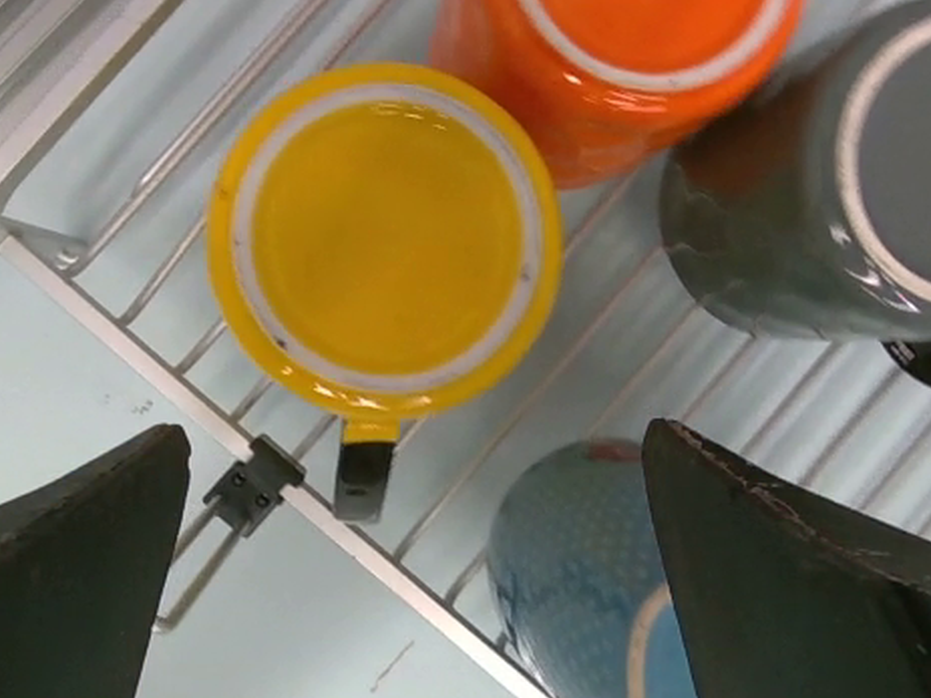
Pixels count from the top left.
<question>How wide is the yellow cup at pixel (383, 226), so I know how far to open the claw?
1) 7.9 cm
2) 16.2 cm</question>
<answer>1)</answer>
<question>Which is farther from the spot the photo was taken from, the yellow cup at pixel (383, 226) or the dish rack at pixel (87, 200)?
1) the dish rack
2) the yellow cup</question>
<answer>1)</answer>
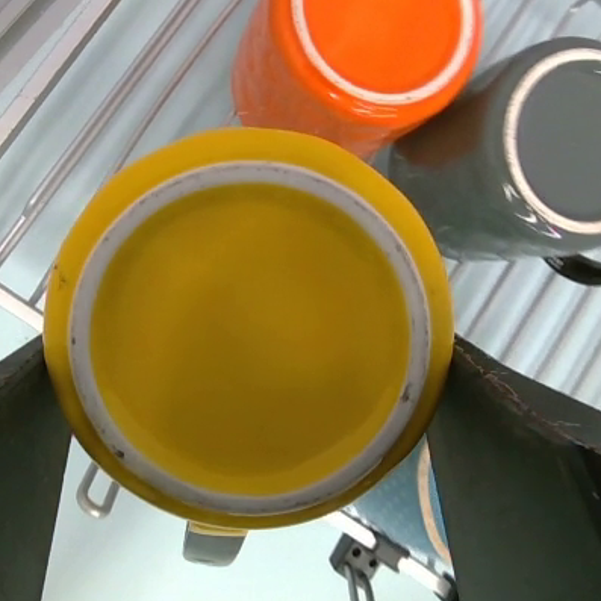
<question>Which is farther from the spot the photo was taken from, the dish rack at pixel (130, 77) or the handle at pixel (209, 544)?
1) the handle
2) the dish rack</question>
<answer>2)</answer>
